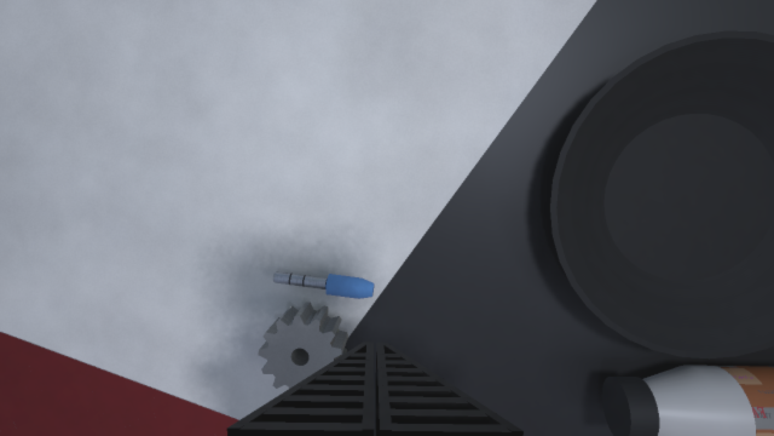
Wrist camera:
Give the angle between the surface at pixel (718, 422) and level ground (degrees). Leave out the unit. 25
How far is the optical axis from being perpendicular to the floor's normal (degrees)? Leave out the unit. 83
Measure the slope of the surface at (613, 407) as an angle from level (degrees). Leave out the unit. 90
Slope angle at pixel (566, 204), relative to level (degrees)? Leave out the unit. 35
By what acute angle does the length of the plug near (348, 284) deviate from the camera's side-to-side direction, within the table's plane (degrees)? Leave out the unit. 7
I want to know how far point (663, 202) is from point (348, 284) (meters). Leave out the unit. 0.168
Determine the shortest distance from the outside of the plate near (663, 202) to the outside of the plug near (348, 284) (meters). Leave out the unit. 0.094
